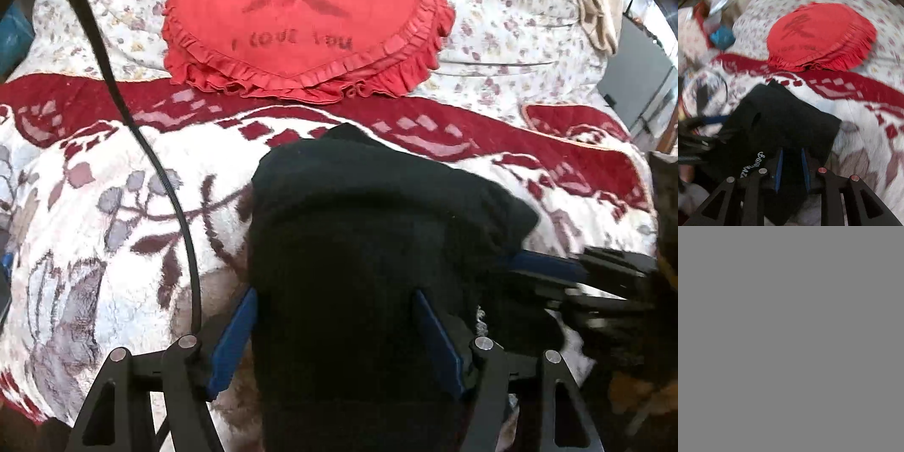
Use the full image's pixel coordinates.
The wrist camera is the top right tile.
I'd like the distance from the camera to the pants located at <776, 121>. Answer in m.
That's 0.145 m.

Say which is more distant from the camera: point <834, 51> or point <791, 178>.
I think point <834, 51>.

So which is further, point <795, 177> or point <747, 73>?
Point <747, 73>.

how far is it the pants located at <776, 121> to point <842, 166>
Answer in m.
Just about 0.106 m.

